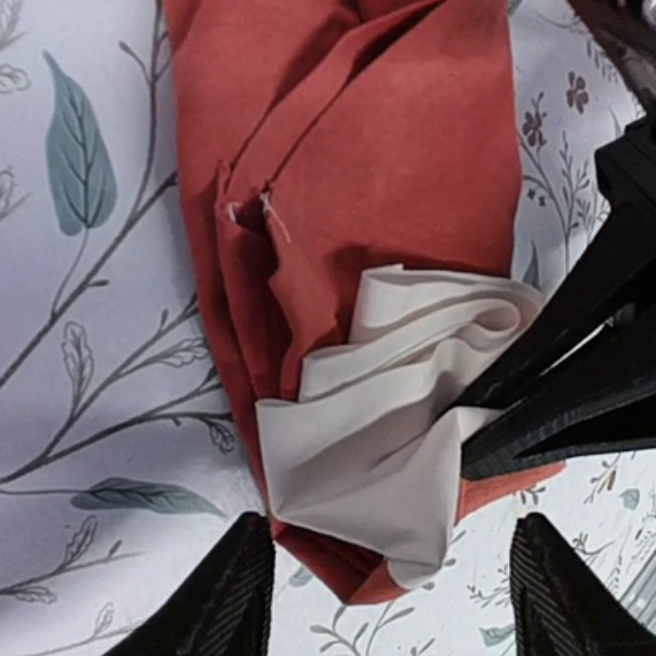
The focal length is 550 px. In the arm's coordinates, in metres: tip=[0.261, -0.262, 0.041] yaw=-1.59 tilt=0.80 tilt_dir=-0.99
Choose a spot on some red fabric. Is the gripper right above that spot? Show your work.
Red fabric: pixel (337, 10)
Going straight down, the gripper lands at: (347, 512)
Gap right in the image ≈ 0.007 m
Gap up in the image ≈ 0.108 m
Image right, in the arm's axes = (cos(yaw), sin(yaw)) = (cos(-1.59), sin(-1.59)) = (-0.019, -1.000)
Image up, in the arm's axes = (-sin(yaw), cos(yaw)) = (1.000, -0.019)
Move = gap right · image right + gap up · image up = 0.007 · (-0.019, -1.000) + 0.108 · (1.000, -0.019) = (0.108, -0.009) m
Goal = tip + move = (0.261, -0.262) + (0.108, -0.009) = (0.369, -0.271) m
Distance to move = √(0.108² + (-0.009)²) = 0.108 m
Lined up (within 0.02 m)? 0.108 ≥ 0.02, so no
